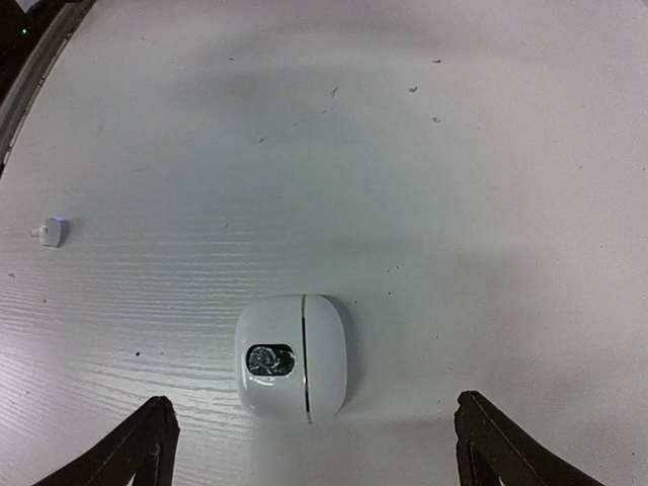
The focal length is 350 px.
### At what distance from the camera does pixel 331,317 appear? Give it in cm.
Approximately 13.5 cm.

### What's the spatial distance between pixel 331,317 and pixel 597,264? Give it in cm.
It comes to 15.2 cm.

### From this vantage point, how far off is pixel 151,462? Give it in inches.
Roughly 3.1 in.

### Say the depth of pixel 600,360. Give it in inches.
Close to 5.2 in.

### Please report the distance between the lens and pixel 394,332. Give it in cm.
Looks like 14.9 cm.

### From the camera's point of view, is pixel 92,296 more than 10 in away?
No

